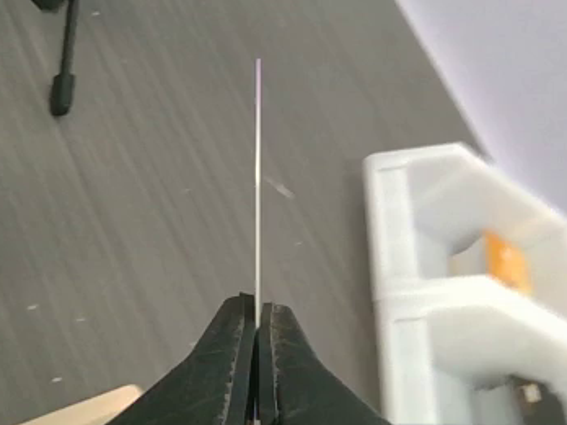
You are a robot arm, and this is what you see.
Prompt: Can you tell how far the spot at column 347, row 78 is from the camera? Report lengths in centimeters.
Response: 61.0 cm

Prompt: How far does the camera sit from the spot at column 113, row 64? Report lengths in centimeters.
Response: 42.7 cm

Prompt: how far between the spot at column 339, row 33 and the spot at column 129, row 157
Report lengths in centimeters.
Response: 31.1 cm

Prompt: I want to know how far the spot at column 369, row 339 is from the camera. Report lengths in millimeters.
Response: 454 mm

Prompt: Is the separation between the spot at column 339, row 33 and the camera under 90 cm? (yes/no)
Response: Yes

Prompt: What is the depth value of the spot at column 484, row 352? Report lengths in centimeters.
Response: 46.1 cm

